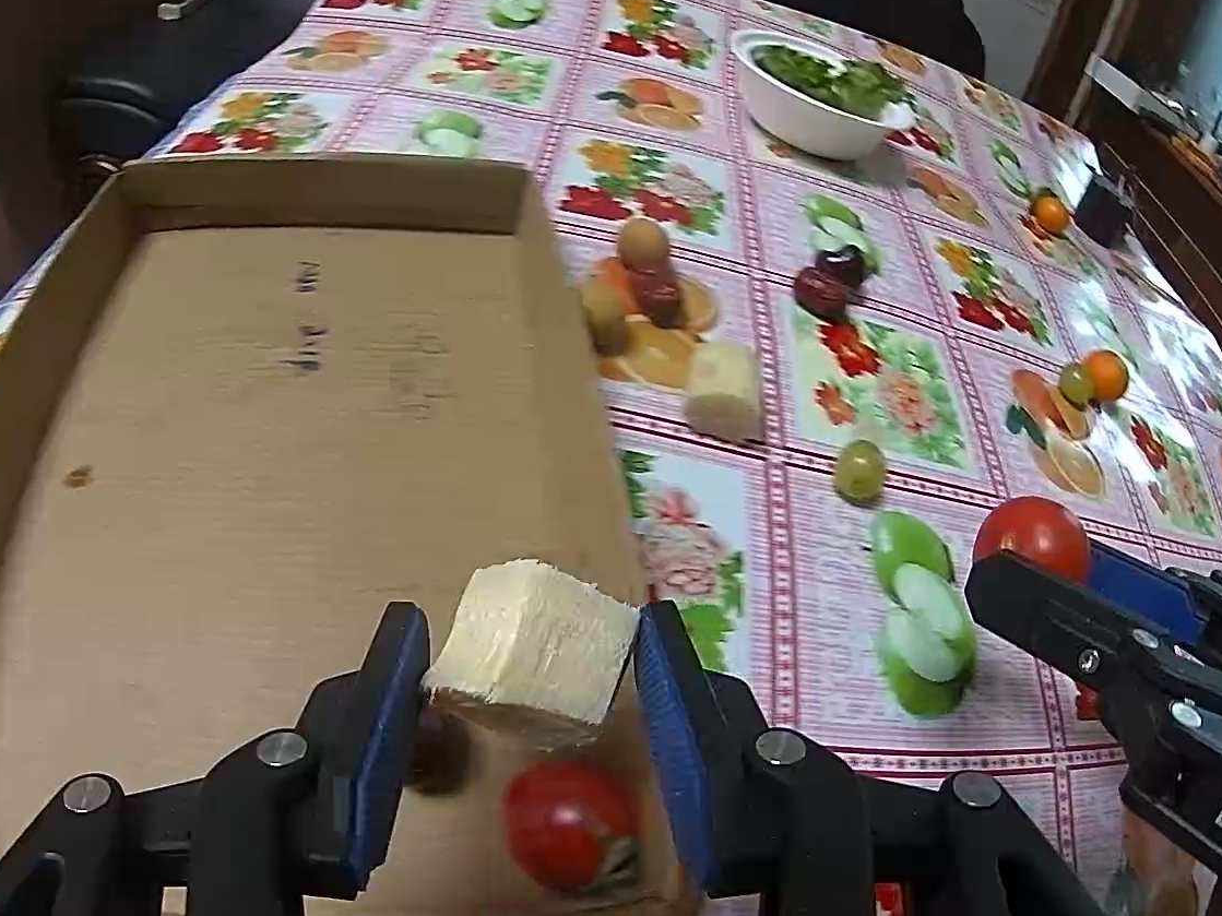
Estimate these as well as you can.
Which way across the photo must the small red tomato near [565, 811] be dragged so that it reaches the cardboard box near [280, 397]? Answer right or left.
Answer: left
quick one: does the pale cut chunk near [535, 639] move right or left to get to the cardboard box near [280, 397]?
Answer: left
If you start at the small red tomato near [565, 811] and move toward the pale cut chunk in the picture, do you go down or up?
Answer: up
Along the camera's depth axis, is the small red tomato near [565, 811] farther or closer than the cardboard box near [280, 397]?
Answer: closer
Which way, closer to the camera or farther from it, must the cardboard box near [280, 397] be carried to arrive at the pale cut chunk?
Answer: closer
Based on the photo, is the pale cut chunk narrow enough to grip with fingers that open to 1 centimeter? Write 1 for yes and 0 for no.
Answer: 0
